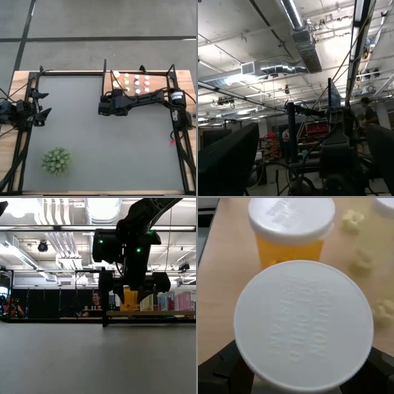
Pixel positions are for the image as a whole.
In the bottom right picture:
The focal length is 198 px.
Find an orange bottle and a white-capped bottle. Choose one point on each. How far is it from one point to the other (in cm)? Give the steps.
Orange bottle: pixel (291, 231), depth ≈ 9.7 cm
White-capped bottle: pixel (304, 326), depth ≈ 6.2 cm
Difference in the image plane ≈ 4.3 cm
Depth difference = 9.7 - 6.2 = 3.5 cm
Total distance = sqrt(difference in the image plane^2 + depth difference^2) = sqrt(4.3^2 + 3.5^2) = 5.5 cm
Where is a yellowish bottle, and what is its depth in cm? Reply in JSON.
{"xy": [388, 225], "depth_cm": 11.5}
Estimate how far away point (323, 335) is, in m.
0.061
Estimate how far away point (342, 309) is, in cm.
6.5
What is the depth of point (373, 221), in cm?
11.7
